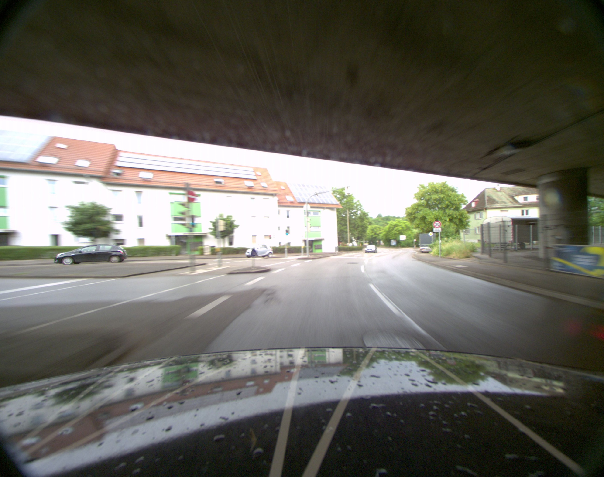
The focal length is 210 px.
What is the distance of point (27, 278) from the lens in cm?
894

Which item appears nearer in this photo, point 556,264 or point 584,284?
point 584,284

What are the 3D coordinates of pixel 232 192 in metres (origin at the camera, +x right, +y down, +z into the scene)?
(-9.68, -6.71, 29.20)

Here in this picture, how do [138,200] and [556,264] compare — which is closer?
[556,264]

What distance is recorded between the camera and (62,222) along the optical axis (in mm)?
21430

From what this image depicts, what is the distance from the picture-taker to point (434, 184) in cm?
4336

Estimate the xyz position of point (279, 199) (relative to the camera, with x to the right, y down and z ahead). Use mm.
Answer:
(-4055, -7099, 36237)

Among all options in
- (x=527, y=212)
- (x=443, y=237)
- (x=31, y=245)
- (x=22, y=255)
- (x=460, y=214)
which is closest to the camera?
(x=22, y=255)

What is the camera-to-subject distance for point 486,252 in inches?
551

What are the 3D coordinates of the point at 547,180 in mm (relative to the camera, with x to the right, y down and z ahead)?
(12303, -3017, 10659)

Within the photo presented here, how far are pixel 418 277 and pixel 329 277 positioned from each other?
3.96 metres

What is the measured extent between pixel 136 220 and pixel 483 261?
106 feet

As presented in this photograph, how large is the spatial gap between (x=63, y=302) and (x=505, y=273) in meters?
15.4

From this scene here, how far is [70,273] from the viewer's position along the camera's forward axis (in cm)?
1033

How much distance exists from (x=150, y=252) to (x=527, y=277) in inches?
1104

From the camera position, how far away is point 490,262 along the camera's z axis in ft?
39.4

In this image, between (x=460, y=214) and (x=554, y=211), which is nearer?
(x=554, y=211)

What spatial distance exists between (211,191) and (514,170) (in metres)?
28.5

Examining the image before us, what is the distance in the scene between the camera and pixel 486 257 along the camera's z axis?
46.3 ft

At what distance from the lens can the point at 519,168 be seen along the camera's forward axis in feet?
29.5

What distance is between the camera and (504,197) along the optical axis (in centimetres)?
4100

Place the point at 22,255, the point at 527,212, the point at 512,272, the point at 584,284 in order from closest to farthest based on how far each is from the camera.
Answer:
the point at 584,284
the point at 512,272
the point at 22,255
the point at 527,212

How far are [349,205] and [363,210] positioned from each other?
4.08 metres
